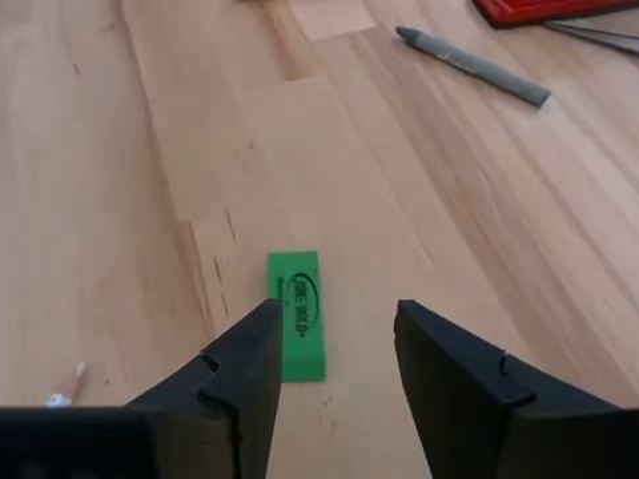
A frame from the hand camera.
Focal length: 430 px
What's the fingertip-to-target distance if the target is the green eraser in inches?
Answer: 2
